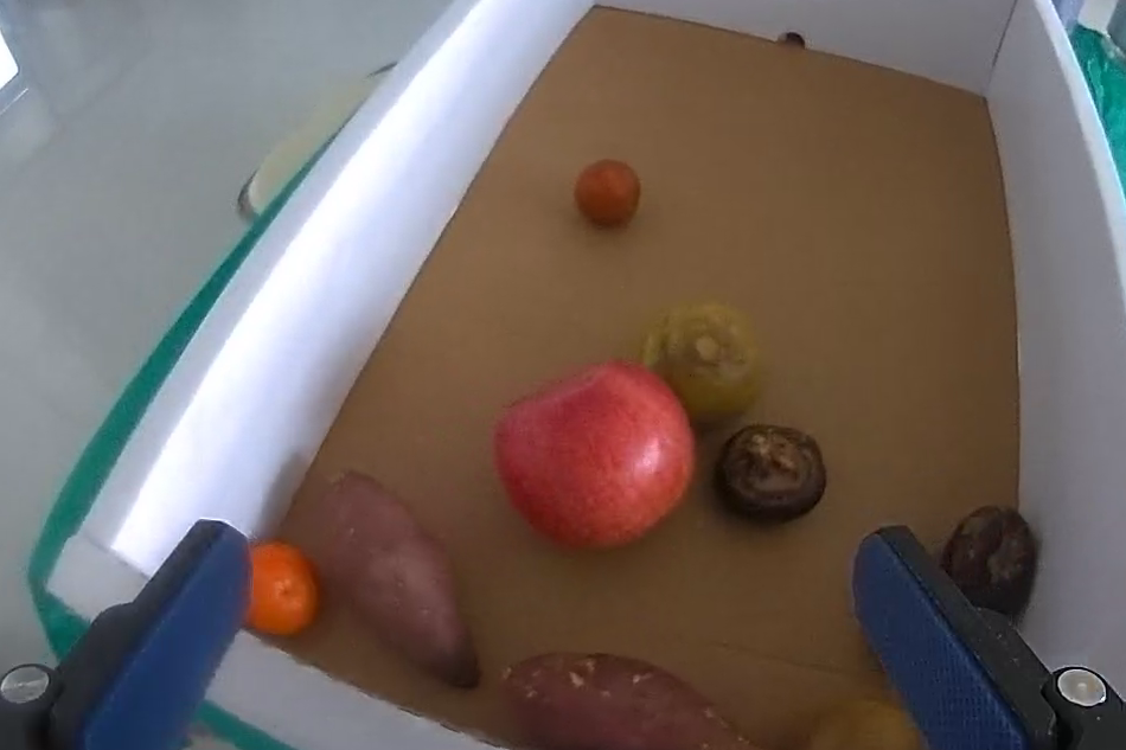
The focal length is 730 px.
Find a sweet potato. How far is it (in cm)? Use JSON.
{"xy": [606, 715], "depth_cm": 20.9}
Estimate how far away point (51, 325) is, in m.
1.082
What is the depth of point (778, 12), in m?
0.444
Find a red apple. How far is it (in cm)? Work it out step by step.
Position in the image: (593, 457)
Edges: (512, 501), (685, 415)
Span in pixels = sqrt((685 - 512)^2 + (501 - 415)^2) = 193 px
Physical span: about 6.4 cm
Distance from the camera = focal length * physical span / span in pixels = 730 * 6.4 / 193 = 24.2 cm
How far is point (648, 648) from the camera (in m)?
0.246
